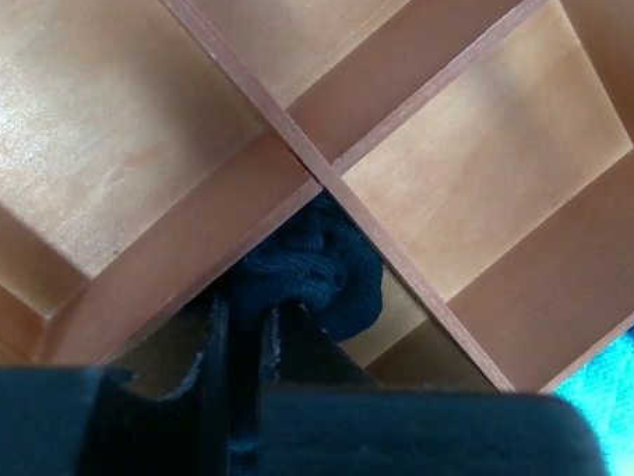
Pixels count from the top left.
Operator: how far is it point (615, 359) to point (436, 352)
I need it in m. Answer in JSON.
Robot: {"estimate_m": 0.046}
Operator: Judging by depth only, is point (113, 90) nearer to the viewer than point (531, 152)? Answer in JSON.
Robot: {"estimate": true}
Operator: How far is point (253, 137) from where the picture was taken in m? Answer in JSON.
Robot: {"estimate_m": 0.140}
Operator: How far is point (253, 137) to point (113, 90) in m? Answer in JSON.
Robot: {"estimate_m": 0.036}
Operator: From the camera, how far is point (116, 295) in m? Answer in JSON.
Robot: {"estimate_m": 0.127}
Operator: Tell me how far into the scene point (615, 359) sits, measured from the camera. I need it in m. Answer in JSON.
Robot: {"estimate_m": 0.145}
